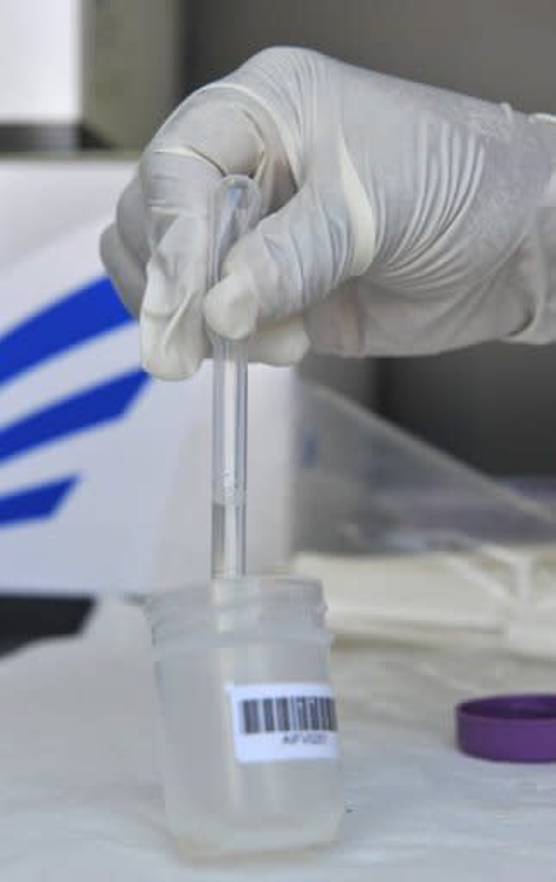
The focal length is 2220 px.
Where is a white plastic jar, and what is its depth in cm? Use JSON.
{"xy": [247, 715], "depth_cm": 55.1}
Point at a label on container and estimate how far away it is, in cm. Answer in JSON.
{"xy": [283, 722], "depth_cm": 55.4}
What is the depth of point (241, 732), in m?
0.550
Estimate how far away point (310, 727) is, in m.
0.559
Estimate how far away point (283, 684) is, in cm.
55.8
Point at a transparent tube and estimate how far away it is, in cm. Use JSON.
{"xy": [229, 388], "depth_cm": 58.1}
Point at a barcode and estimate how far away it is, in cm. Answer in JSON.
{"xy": [288, 715], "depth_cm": 55.5}
